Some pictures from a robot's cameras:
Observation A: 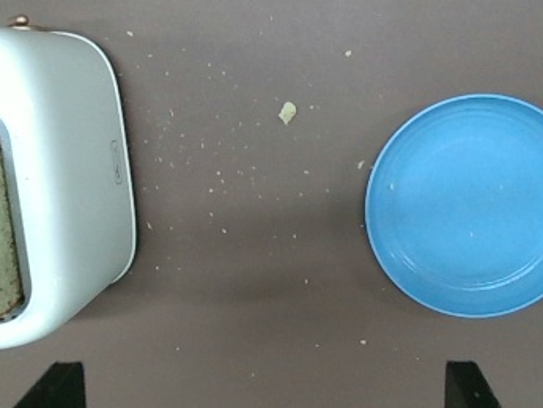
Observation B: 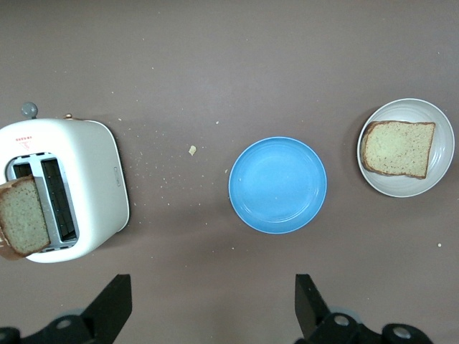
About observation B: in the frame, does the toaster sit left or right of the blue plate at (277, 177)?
left
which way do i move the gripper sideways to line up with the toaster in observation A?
left
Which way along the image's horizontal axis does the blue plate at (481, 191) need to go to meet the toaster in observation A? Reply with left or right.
left
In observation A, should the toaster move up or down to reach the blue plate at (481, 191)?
down
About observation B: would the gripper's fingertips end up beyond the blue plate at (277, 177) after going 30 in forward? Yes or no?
yes
